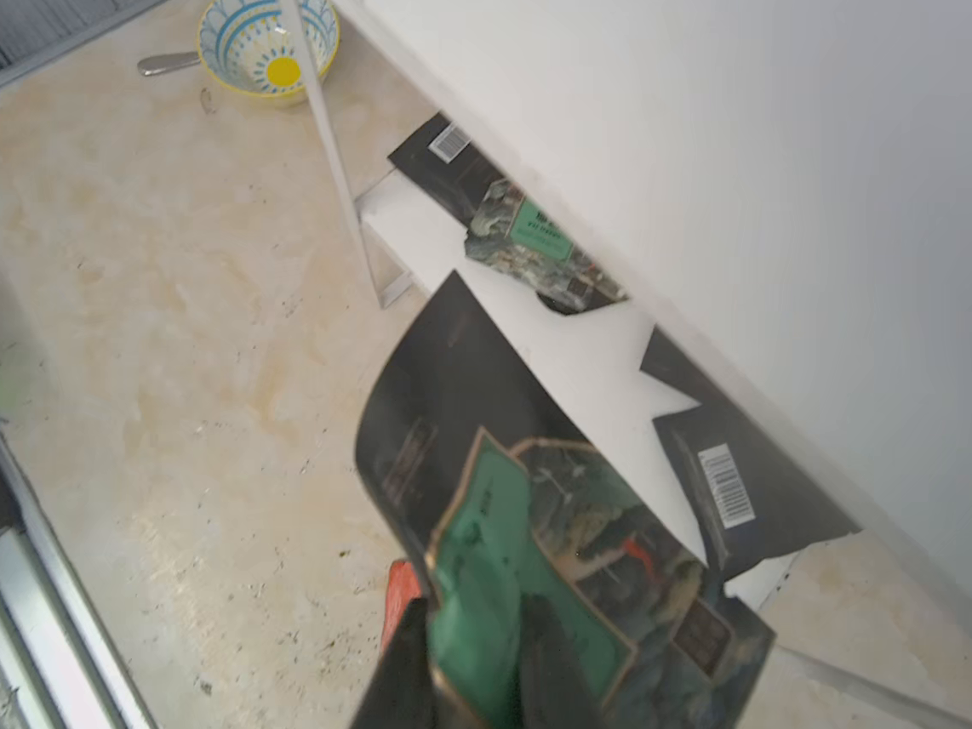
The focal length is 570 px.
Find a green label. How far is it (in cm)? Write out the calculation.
Pixel: (529, 237)
Edge pixels: (515, 214), (562, 260)
Size in the image = sqrt((562 - 515)^2 + (260 - 214)^2) = 66 px
Actual size ≈ 3.6 cm
Distance from the camera = focal length * actual size / size in the image = 570 * 3.6 / 66 = 31.1 cm
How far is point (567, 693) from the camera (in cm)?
7.0
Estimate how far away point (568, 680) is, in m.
0.073
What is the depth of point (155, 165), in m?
0.507
